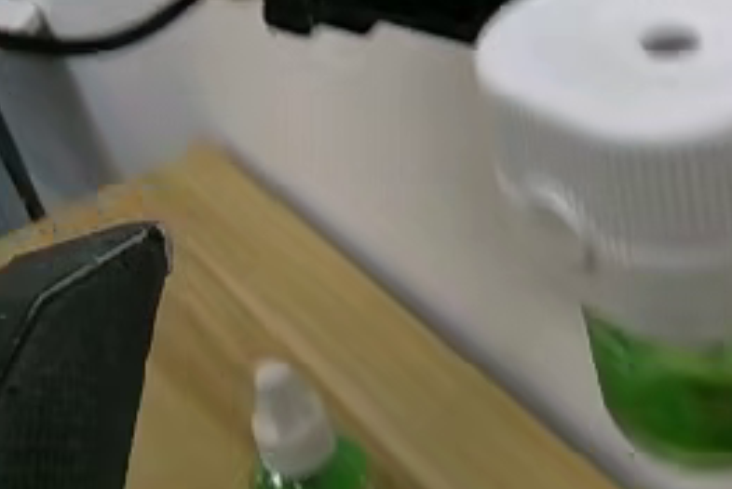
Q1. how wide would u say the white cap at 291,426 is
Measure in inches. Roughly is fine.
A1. 1 in

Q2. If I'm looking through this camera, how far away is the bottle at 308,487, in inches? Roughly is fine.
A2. 15 in

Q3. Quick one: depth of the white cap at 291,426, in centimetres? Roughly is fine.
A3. 38 cm

